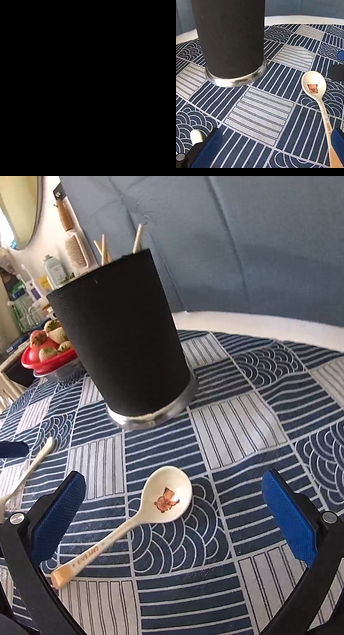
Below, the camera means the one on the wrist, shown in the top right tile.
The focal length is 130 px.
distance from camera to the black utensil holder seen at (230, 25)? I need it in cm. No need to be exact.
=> Approx. 15 centimeters
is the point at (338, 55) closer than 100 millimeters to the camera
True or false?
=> False
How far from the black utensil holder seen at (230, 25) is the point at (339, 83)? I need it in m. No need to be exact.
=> Approx. 0.20 meters
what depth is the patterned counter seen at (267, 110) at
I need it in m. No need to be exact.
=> Approx. 0.18 meters
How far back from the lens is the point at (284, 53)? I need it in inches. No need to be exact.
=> Approx. 11 inches
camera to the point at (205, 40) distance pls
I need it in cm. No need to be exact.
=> Approx. 17 centimeters
